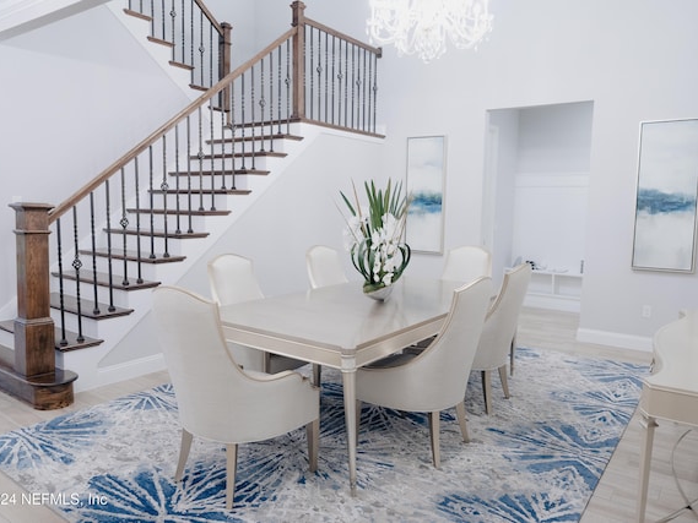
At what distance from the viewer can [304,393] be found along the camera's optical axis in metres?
2.42

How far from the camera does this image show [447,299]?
336cm

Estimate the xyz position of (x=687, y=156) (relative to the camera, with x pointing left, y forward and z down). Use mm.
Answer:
(-2895, 4405, -902)

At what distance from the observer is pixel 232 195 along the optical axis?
4.62m

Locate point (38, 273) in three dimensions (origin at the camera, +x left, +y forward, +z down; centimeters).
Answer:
(201, 346, 8)

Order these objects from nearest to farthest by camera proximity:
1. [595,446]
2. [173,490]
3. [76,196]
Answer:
[173,490] → [595,446] → [76,196]

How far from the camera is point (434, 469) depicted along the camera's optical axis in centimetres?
260

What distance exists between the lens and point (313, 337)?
7.86 feet

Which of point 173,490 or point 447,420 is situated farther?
point 447,420

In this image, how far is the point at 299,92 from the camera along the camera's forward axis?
5.16 meters

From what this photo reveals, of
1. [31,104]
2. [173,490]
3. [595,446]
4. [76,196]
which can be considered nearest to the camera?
[173,490]

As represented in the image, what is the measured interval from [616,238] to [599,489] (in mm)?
3063

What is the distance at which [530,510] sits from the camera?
2.27m

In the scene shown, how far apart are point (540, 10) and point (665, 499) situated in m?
4.49

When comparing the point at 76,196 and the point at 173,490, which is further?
the point at 76,196

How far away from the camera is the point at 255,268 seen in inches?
194

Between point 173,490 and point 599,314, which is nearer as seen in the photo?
point 173,490

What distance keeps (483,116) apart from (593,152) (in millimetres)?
1194

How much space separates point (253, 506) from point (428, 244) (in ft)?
14.0

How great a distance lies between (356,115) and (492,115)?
5.37 ft

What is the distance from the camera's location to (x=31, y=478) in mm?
2526

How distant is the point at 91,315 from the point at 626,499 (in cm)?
347

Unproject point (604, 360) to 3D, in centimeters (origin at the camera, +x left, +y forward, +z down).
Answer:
(-219, 445, 85)
